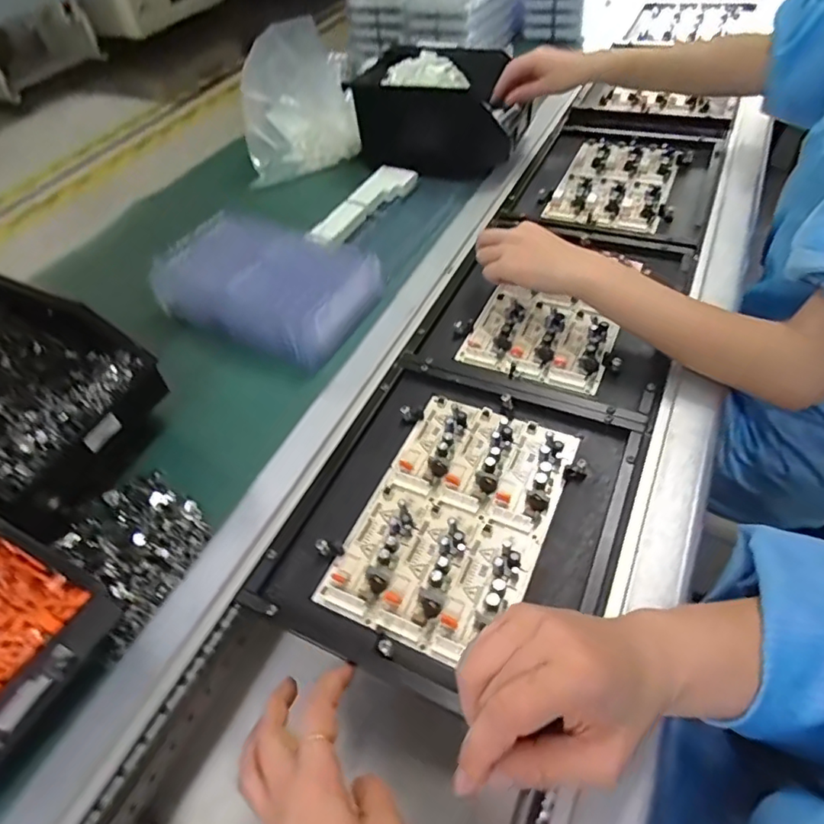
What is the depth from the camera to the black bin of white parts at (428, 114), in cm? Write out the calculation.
Edge pixels: (355, 110), (531, 110)
Actual span across the view ≈ 25.3 cm
Apparent span = 531 - 355 = 176 px
Focal length ≈ 550 px
Distance from the camera = focal length × actual span / apparent span = 550 × 25.3 / 176 = 79.1 cm
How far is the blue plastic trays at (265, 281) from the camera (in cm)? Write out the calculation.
Edge pixels: (169, 248), (360, 323)
Actual span across the view ≈ 22.1 cm
Apparent span = √((360 - 169)² + (323 - 248)²) = 205 px
Distance from the camera = focal length × actual span / apparent span = 550 × 22.1 / 205 = 59.3 cm
